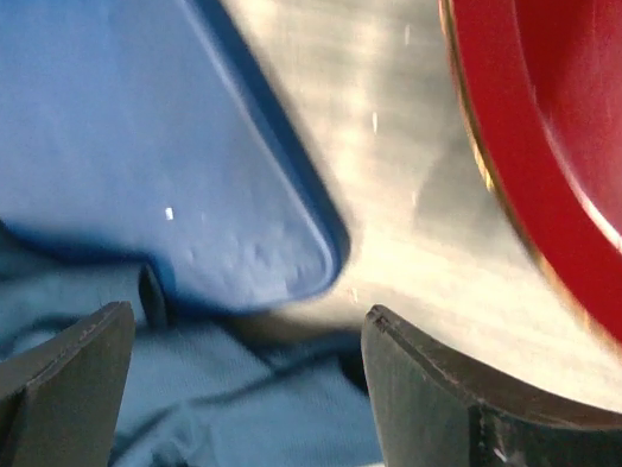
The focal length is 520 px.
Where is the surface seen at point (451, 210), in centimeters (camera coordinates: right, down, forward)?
(4.3, -0.7, 16.6)

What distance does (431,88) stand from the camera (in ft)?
0.487

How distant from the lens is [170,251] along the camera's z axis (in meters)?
0.218

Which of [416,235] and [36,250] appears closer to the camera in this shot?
[416,235]

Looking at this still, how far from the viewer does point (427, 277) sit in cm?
18.4

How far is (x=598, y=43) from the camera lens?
126 mm

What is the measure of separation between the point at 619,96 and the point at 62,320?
230mm

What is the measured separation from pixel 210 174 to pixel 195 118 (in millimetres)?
21

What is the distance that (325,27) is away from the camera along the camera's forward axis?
0.495ft

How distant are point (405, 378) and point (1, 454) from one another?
2.99 inches

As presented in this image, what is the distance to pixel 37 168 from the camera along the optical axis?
226 mm

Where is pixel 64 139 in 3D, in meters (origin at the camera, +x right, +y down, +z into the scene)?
(-0.104, -0.040, 0.208)

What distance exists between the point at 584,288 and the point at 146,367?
17.9 cm

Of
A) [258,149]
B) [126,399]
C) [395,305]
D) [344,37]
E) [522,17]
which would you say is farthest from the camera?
[126,399]

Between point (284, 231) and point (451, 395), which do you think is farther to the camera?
point (284, 231)

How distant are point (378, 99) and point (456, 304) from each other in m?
0.077

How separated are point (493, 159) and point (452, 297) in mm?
71

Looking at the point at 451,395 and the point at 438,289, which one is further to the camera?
the point at 438,289

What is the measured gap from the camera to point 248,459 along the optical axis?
24.5 cm

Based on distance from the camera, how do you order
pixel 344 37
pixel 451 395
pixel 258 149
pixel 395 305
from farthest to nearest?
pixel 395 305 > pixel 258 149 > pixel 344 37 > pixel 451 395

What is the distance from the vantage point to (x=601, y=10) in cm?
12.2

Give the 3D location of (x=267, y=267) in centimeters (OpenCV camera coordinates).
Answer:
(-1.7, 1.4, 20.2)

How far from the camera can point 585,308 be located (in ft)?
0.443
